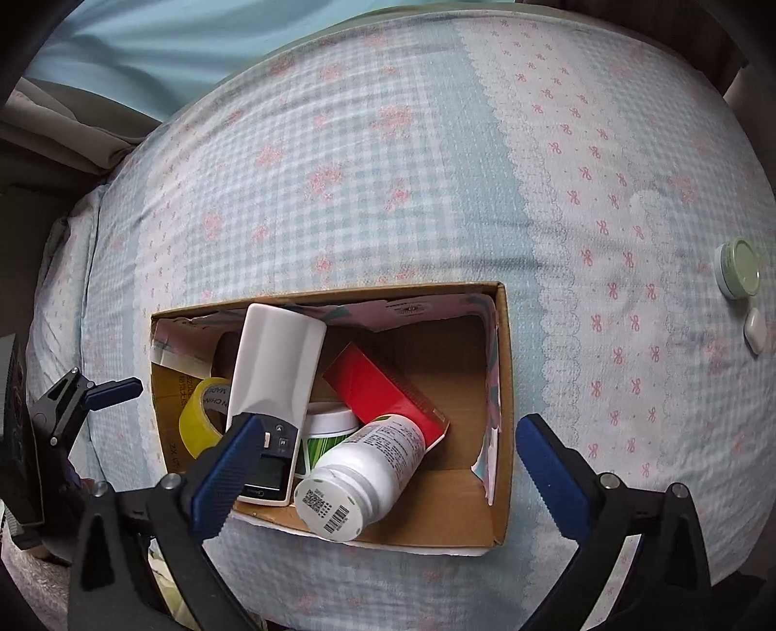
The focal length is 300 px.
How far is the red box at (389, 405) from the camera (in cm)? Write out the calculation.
Actual span ≈ 10.5 cm
Opposite edges: (335, 359), (434, 443)
Apparent span = √((434 − 335)² + (443 − 359)²) = 130 px
Depth = focal length × actual span ÷ apparent span = 300 × 10.5 ÷ 130 = 24.2 cm
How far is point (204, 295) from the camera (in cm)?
35.4
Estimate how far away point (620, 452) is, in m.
0.198
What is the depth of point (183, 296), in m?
0.371
